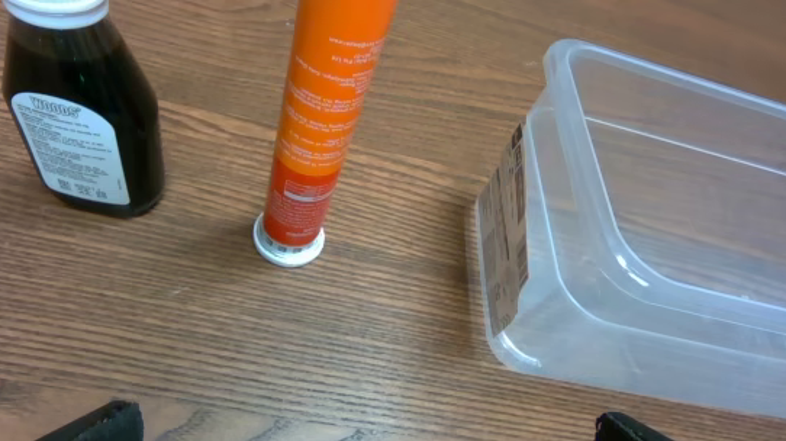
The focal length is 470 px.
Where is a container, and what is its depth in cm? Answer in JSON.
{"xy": [675, 292], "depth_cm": 14.4}
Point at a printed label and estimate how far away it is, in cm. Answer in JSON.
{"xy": [68, 132], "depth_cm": 17.0}
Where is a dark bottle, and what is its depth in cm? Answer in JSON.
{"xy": [79, 95], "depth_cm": 15.7}
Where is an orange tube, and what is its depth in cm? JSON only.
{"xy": [342, 26], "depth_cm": 12.8}
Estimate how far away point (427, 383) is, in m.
0.214
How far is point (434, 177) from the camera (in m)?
0.286
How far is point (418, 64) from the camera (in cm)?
34.5
